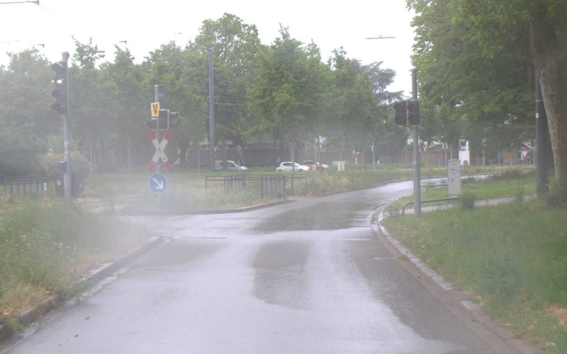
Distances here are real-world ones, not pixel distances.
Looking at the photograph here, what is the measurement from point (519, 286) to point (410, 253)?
27.4ft

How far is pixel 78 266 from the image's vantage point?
14882 millimetres

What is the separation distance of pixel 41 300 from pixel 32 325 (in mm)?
830

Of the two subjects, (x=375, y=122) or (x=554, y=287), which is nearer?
(x=554, y=287)

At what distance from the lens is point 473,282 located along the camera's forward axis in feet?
45.5

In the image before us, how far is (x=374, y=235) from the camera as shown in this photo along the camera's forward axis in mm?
24813

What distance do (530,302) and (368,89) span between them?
180 ft

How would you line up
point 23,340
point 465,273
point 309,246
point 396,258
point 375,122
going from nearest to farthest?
point 23,340 → point 465,273 → point 396,258 → point 309,246 → point 375,122

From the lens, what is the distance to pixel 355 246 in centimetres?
2164

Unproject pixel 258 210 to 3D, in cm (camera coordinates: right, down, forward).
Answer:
(-79, 107, 3716)

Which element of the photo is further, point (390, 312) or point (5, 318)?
point (390, 312)

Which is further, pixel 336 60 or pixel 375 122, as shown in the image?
pixel 375 122

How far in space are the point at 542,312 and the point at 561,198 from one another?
45.4 feet

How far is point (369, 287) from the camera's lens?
48.8 feet

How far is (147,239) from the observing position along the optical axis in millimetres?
20397

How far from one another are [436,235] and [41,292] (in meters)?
11.4

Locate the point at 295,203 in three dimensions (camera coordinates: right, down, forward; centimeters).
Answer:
(43, 96, 4262)

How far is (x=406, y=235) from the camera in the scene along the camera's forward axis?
23.7 meters

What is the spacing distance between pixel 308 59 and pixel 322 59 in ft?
2.97

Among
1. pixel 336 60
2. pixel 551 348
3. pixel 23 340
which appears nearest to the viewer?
pixel 551 348

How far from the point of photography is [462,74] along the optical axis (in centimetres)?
5899

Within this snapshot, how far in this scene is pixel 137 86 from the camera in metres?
60.9

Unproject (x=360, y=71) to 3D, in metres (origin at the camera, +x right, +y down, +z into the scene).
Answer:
(4.39, -5.99, 66.52)
